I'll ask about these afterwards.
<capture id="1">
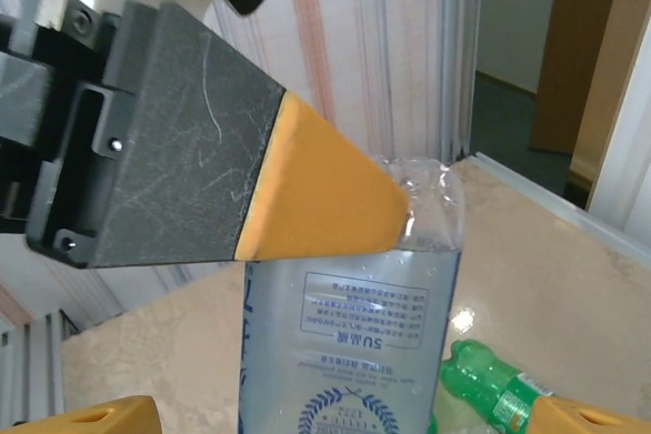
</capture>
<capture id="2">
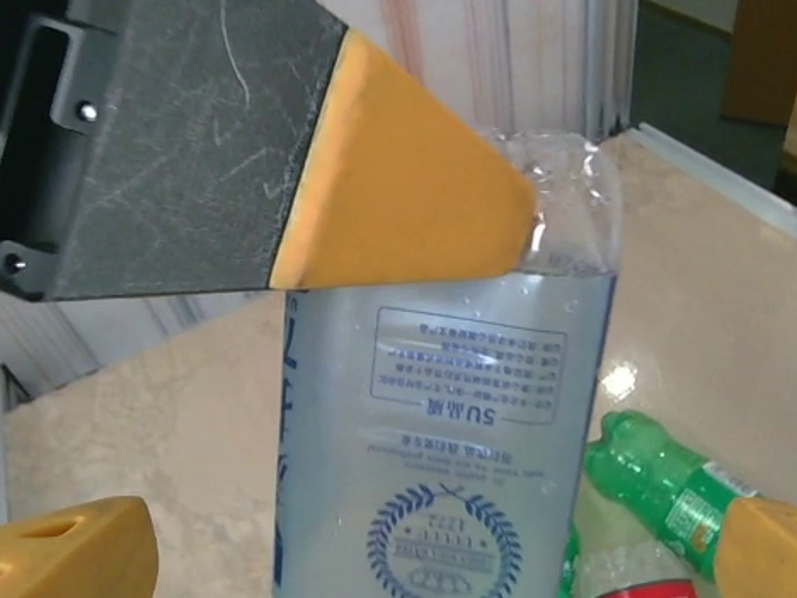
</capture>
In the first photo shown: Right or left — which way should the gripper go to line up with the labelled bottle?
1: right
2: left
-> 1: right
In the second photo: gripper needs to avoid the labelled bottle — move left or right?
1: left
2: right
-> 1: left
